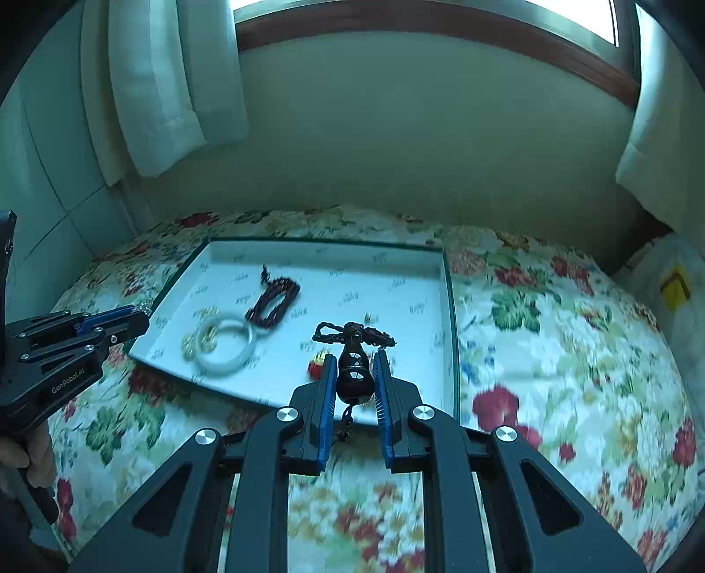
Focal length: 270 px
the dark pendant at (355, 375) distance from viewpoint (centimeters): 11.0
nearer of the surface at (425, 185) and the floral cloth at (551, 352): floral cloth at (551, 352)
the surface at (255, 444)-to-surface at (437, 323) depth gap (centimeters): 20.7
camera proximity the surface at (189, 272) vs the surface at (461, 346): surface at (461, 346)
camera range to the surface at (538, 281) (centimeters): 33.7
the surface at (158, 122) observed depth (centimeters): 26.9
